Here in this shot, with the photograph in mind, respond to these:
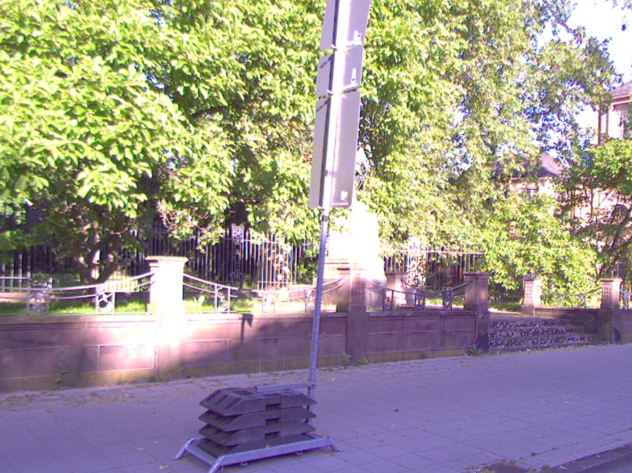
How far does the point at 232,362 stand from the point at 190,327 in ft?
2.53

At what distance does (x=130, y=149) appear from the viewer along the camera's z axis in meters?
6.32

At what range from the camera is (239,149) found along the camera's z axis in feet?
37.1

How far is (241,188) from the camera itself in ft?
36.1

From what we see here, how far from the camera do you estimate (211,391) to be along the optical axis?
7236mm

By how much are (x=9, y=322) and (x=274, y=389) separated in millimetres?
2886

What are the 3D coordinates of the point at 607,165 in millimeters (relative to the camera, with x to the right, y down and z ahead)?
(8714, -2057, 18596)

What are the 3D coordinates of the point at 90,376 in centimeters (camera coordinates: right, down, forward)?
(-257, 156, 752)

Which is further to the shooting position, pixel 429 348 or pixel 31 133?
pixel 429 348

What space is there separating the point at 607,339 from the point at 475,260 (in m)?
6.41

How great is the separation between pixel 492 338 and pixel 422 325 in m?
2.31

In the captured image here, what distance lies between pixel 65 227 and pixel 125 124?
4709 mm

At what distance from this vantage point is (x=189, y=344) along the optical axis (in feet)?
27.0

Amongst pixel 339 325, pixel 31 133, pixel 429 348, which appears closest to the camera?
pixel 31 133

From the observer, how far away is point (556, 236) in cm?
1862

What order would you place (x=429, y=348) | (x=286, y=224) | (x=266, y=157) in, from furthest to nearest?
(x=429, y=348), (x=266, y=157), (x=286, y=224)

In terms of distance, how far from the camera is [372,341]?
9963mm

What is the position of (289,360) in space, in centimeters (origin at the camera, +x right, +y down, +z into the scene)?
(-37, 170, 906)

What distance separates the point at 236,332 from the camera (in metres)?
8.61

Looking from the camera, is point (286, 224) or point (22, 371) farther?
point (286, 224)

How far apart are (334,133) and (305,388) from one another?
131 inches

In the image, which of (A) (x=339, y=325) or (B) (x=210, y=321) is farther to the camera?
(A) (x=339, y=325)

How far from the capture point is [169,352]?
802 cm
